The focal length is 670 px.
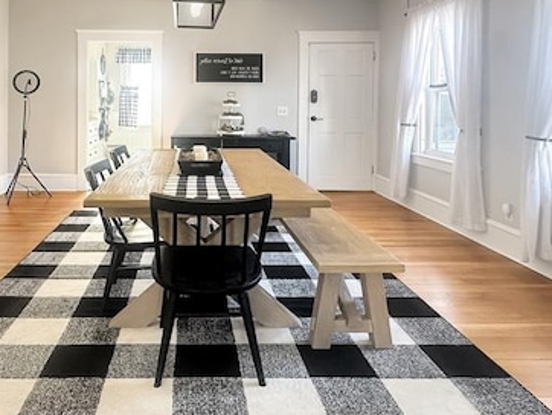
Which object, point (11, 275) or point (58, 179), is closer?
point (11, 275)

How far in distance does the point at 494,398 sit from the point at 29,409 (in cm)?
170

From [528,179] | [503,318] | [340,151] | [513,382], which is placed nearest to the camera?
[513,382]

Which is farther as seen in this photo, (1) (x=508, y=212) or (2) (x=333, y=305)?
(1) (x=508, y=212)

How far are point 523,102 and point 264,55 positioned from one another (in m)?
3.86

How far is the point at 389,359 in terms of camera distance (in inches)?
115

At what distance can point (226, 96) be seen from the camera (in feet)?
26.7

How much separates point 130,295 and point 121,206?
1129 mm

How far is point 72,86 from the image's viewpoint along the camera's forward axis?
7.85m

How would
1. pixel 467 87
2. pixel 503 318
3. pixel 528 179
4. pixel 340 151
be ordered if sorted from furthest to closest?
pixel 340 151 → pixel 467 87 → pixel 528 179 → pixel 503 318

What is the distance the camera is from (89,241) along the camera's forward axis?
5063mm

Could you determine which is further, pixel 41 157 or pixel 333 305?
pixel 41 157

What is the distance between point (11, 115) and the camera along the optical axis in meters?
7.79

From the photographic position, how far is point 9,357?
273cm

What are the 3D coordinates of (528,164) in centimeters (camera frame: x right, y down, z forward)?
(163, -28, 456)

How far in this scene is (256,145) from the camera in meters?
7.78

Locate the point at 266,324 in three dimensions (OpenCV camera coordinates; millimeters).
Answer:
(-52, 559, 3203)

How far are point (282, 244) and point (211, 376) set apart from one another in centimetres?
257

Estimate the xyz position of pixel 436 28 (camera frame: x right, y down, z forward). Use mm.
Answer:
(1482, -1671, 6415)

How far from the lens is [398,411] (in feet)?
7.97

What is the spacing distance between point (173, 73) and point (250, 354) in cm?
576

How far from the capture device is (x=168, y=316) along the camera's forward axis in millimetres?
2566

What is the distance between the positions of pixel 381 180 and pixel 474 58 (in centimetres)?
294
